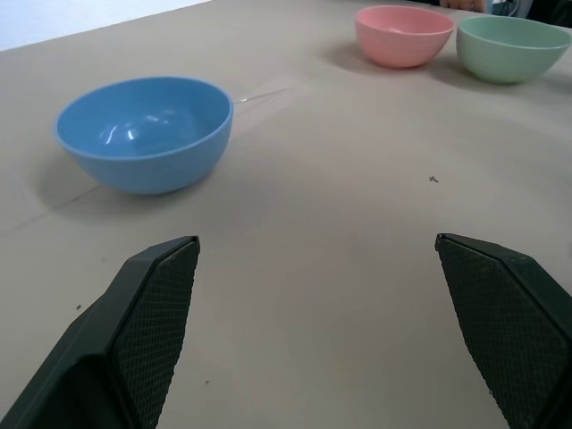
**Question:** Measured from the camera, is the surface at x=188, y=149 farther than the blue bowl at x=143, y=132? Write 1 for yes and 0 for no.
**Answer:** 0

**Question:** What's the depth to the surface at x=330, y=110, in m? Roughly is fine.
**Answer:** 0.40 m

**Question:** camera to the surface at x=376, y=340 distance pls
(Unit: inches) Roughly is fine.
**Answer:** 7 in

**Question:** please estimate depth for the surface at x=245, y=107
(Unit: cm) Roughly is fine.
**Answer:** 40 cm

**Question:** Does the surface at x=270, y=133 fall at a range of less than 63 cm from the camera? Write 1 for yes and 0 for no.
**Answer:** 1

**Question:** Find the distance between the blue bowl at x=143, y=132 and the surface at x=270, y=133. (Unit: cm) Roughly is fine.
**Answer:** 12 cm

